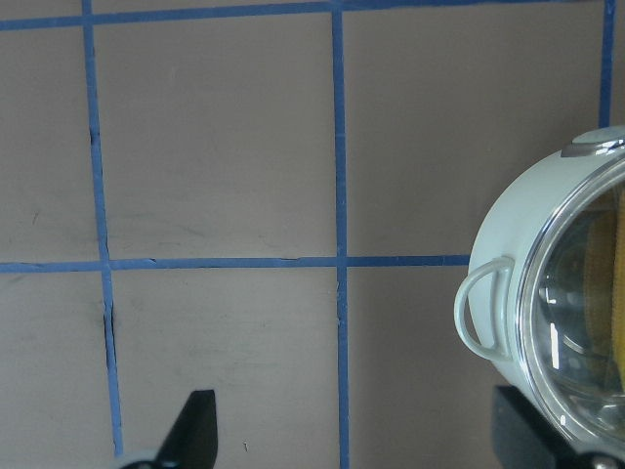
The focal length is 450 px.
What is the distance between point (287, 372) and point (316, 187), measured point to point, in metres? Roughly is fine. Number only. 0.19
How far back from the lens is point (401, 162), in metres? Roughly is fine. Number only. 0.43
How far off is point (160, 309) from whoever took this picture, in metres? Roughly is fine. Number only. 0.46
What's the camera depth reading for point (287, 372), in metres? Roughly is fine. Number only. 0.46
